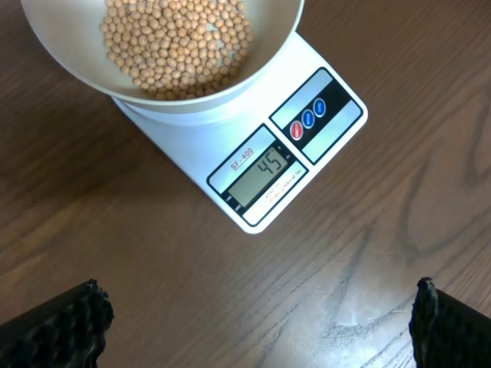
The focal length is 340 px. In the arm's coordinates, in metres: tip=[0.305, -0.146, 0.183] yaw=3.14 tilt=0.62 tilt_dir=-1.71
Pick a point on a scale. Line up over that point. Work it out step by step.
Scale: at (253, 157)
Where the gripper would land: (240, 263)
Offset right in the image: about 0.009 m
Offset up in the image: about 0.086 m
Image right, in the arm's axes = (cos(yaw), sin(yaw)) = (cos(3.14), sin(3.14)) = (-1.000, 0.002)
Image up, in the arm's axes = (-sin(yaw), cos(yaw)) = (-0.002, -1.000)
Move = offset right * image right + offset up * image up = 0.009 * (-1.000, 0.002) + 0.086 * (-0.002, -1.000) = (-0.009, -0.086) m
Target = tip + move = (0.305, -0.146) + (-0.009, -0.086) = (0.296, -0.232) m
Distance to move = sqrt((-0.009)^2 + (-0.086)^2) = 0.086 m
Lined up to begin with (within 0.02 m)? 0.086 >= 0.02, so no
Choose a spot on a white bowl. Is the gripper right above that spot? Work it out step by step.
White bowl: at (64, 20)
Where the gripper would land: (240, 263)
Offset right in the image: about -0.120 m
Offset up in the image: about 0.160 m
Image right, in the arm's axes = (cos(yaw), sin(yaw)) = (cos(3.14), sin(3.14)) = (-1.000, 0.002)
Image up, in the arm's axes = (-sin(yaw), cos(yaw)) = (-0.002, -1.000)
Move = offset right * image right + offset up * image up = -0.120 * (-1.000, 0.002) + 0.160 * (-0.002, -1.000) = (0.120, -0.160) m
Target = tip + move = (0.305, -0.146) + (0.120, -0.160) = (0.425, -0.306) m
Distance to move = sqrt(0.120^2 + (-0.160)^2) = 0.200 m
Lined up (within 0.02 m)? 0.200 >= 0.02, so no
